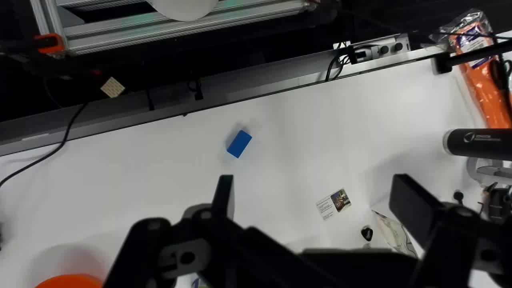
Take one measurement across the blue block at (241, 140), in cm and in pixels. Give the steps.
True size: about 6.0 cm
Edge pixels: (232, 154), (246, 133)
Size in pixels = sqrt((246 - 232)^2 + (154 - 133)^2) = 25 px
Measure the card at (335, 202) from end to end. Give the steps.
True size: about 8.3 cm
Edge pixels: (319, 212), (347, 196)
Size in pixels = sqrt((347 - 319)^2 + (212 - 196)^2) = 32 px
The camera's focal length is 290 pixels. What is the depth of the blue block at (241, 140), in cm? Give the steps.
Depth = focal length * true size / size in pixels = 290 * 6.0 / 25 = 69.6 cm
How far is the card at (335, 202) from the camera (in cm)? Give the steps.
Depth = focal length * true size / size in pixels = 290 * 8.3 / 32 = 75.2 cm
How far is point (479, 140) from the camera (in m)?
0.675
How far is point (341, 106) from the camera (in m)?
0.728
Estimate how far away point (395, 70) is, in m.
0.742
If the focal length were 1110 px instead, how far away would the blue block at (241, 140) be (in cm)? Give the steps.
Depth = focal length * true size / size in pixels = 1110 * 6.0 / 25 = 266.4 cm
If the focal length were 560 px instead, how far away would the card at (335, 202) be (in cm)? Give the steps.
Depth = focal length * true size / size in pixels = 560 * 8.3 / 32 = 145.2 cm
